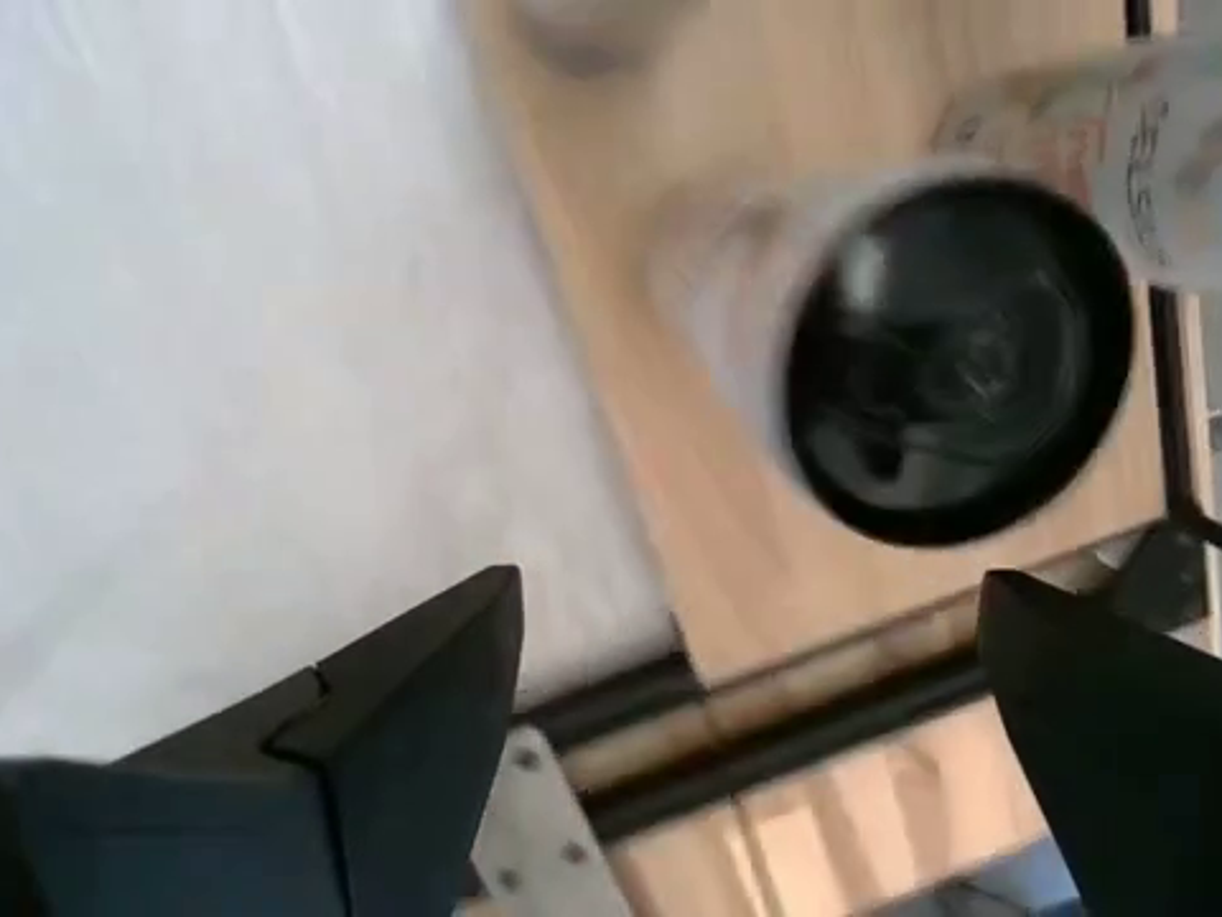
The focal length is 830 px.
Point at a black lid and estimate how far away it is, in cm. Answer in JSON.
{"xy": [961, 357], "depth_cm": 11.5}
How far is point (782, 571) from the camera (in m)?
0.308
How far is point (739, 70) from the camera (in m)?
0.248
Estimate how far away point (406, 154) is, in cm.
25.1
